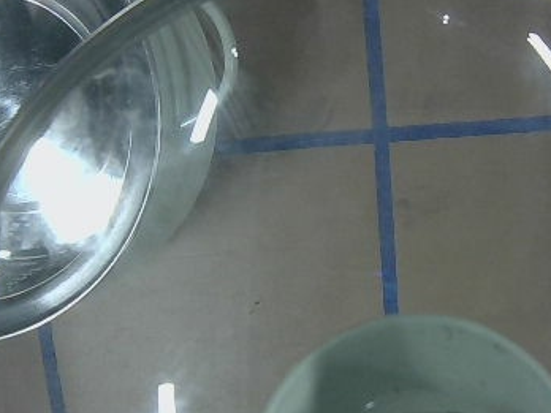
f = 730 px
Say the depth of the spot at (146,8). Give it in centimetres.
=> 18.8 centimetres.
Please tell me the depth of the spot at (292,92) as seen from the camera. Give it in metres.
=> 0.475 metres.
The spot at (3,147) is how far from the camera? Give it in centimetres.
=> 19.0 centimetres.
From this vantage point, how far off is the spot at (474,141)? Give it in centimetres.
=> 46.4 centimetres.
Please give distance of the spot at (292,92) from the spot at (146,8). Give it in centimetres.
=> 29.1 centimetres.
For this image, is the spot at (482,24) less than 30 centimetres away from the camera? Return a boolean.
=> False
